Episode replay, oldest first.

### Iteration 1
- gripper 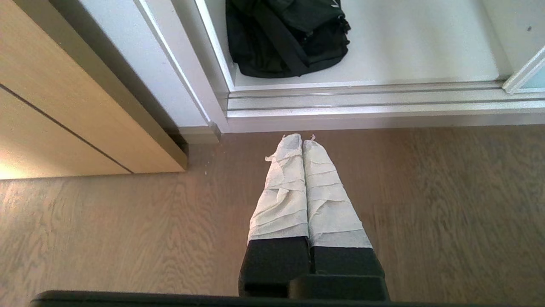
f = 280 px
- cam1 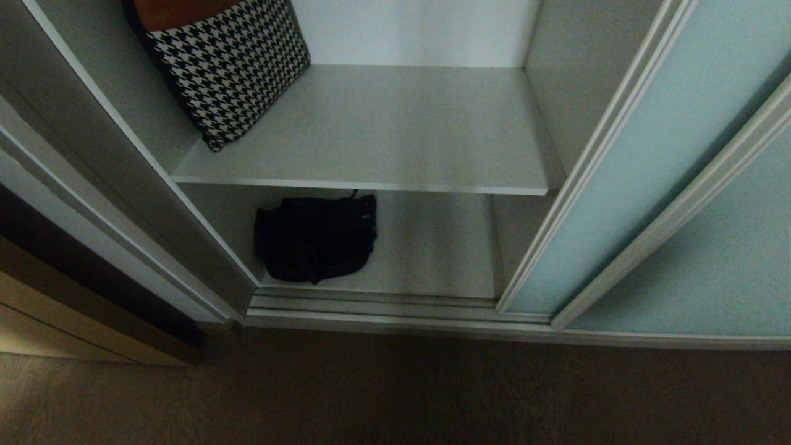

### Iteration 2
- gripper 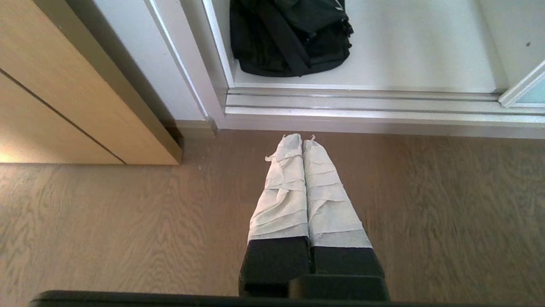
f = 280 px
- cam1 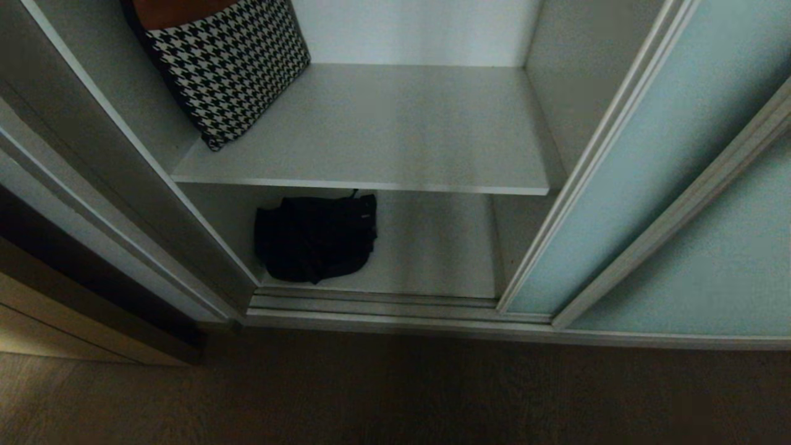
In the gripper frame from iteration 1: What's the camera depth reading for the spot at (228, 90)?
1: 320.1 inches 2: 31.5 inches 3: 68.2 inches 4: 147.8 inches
2: 31.5 inches
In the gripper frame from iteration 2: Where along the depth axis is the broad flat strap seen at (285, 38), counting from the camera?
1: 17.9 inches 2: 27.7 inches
2: 27.7 inches
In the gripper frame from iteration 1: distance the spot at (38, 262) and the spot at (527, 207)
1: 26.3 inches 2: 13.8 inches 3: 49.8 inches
3: 49.8 inches
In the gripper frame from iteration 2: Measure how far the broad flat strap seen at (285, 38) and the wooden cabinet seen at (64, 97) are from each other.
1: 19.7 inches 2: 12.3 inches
1: 19.7 inches
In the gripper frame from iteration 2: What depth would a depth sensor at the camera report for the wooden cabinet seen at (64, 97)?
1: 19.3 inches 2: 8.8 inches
1: 19.3 inches
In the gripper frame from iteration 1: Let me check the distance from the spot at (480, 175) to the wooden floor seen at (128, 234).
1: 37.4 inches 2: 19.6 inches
1: 37.4 inches
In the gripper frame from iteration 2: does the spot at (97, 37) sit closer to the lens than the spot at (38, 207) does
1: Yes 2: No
1: Yes
